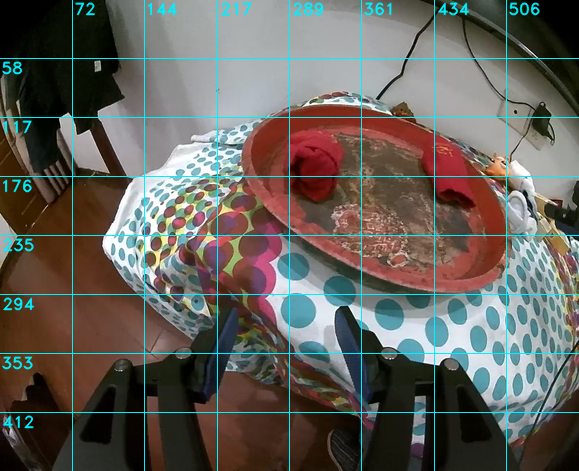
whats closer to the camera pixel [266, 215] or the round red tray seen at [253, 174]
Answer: the round red tray seen at [253, 174]
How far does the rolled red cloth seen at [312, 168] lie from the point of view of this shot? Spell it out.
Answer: one hundred eighty-one millimetres
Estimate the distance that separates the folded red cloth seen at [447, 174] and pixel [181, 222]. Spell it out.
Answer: three hundred eighty-six millimetres
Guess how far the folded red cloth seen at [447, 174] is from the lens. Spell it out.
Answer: two hundred two millimetres
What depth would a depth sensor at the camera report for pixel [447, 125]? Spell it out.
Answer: three hundred forty-nine millimetres
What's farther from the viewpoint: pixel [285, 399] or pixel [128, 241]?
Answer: pixel [285, 399]
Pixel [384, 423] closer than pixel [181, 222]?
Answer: yes
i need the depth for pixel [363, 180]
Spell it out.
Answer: two hundred thirty-two millimetres
